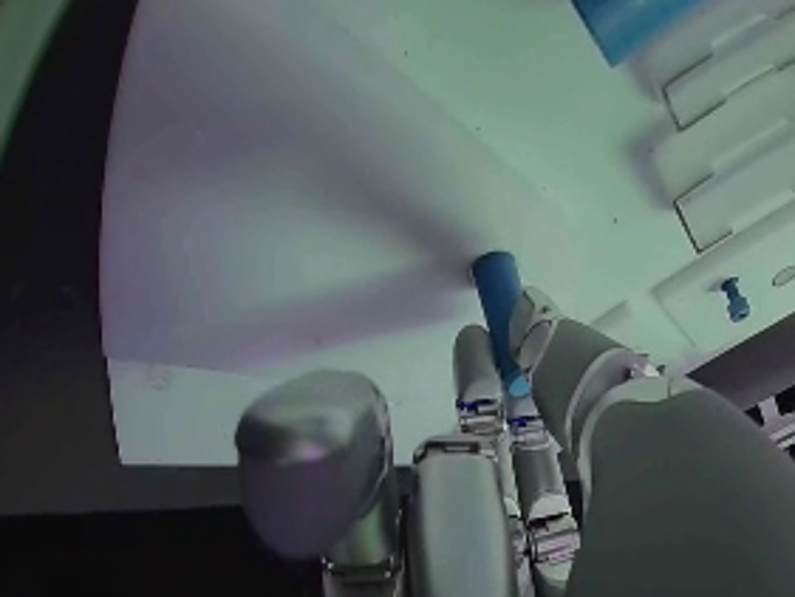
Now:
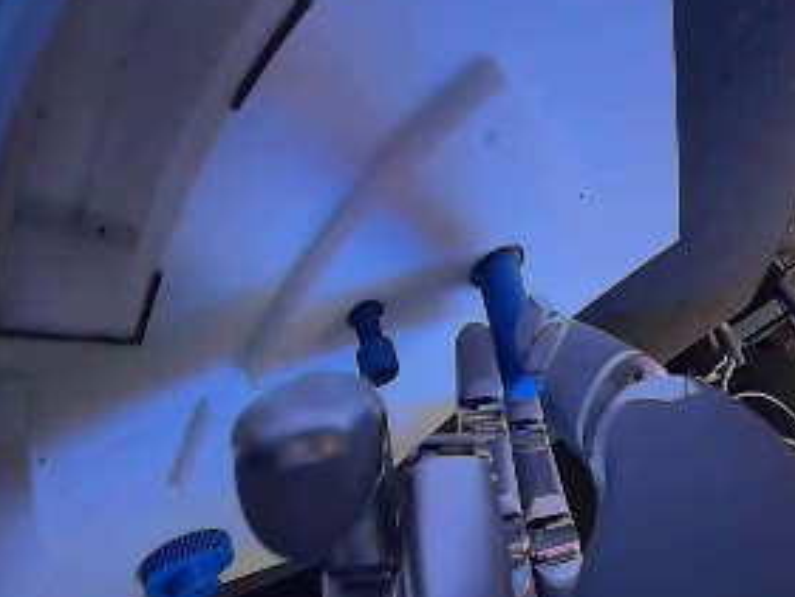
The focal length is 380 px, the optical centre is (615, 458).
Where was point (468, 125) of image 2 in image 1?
out of view
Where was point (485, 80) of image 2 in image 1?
out of view
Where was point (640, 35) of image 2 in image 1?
out of view
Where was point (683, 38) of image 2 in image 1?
out of view
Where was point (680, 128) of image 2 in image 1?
out of view
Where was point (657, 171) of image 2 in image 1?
out of view
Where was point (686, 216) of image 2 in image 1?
out of view
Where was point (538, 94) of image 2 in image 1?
out of view
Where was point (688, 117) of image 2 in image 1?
out of view
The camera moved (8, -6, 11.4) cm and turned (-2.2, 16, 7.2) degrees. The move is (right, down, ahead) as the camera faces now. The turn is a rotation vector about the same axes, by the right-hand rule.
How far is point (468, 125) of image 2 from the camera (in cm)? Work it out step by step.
Match in image 1: out of view, so can't triangulate
Depth ≈ 8.0 cm
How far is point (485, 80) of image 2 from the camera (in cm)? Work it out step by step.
Match in image 1: out of view, so can't triangulate
Depth ≈ 7.3 cm
